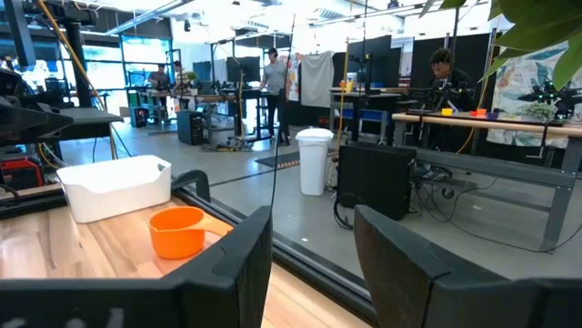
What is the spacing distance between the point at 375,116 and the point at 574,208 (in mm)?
3041

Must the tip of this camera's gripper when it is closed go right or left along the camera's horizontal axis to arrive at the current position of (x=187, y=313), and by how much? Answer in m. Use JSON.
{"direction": "left", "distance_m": 0.023}

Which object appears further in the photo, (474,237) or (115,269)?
(474,237)

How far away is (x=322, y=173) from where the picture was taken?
2985 millimetres

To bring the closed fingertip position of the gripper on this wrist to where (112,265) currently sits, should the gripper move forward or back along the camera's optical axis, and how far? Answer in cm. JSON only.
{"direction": "forward", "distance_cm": 31.6}

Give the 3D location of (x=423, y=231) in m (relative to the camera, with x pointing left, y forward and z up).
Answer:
(-1.055, 2.294, -0.524)

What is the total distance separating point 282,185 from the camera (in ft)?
10.93

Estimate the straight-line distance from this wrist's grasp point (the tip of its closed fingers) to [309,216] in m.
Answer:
2.52

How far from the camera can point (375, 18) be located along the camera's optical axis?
217.01 inches

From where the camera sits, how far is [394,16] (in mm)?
5456

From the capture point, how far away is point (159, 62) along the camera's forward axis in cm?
546.2

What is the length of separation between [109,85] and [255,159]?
3.31 metres

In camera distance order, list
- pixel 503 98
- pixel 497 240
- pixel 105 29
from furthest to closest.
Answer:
pixel 105 29 → pixel 503 98 → pixel 497 240

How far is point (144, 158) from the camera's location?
2.301 feet

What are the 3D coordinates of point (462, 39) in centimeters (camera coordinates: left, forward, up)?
(-224.2, 375.8, 161.9)

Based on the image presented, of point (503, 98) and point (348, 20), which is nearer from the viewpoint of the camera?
point (503, 98)

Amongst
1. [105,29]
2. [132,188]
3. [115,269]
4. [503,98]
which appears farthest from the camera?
[105,29]

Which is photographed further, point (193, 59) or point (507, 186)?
point (193, 59)

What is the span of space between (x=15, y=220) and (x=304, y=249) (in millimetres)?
1706

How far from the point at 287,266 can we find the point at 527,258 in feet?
7.51

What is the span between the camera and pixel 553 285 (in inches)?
1.42

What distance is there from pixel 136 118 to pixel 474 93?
5.62m

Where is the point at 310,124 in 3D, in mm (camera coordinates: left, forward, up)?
(-470, 6448, 891)

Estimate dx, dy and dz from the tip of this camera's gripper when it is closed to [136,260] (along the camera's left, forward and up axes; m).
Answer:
(0.240, 0.330, -0.124)

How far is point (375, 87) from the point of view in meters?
3.11

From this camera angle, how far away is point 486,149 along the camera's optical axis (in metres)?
2.97

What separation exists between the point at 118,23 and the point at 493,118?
596.6cm
